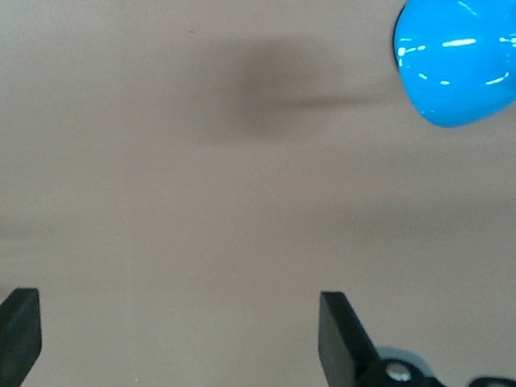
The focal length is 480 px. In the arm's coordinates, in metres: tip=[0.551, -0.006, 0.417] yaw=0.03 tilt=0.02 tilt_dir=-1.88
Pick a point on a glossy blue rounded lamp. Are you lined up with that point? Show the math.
Glossy blue rounded lamp: pixel (476, 41)
Going straight down, the gripper lands at: (206, 129)
Gap right in the picture: about 0.188 m
Gap up in the picture: about 0.093 m
Picture right, in the arm's axes = (cos(yaw), sin(yaw)) = (cos(0.03), sin(0.03)) = (1.000, 0.030)
Picture up, in the arm's axes = (-sin(yaw), cos(yaw)) = (-0.030, 1.000)
Move = gap right * picture right + gap up * picture up = 0.188 * (1.000, 0.030) + 0.093 * (-0.030, 1.000) = (0.185, 0.099) m
Target = tip + move = (0.551, -0.006) + (0.185, 0.099) = (0.736, 0.093) m
Length of the move = sqrt(0.185^2 + 0.099^2) = 0.210 m
Lined up (within 0.02 m)? 0.210 >= 0.02, so no
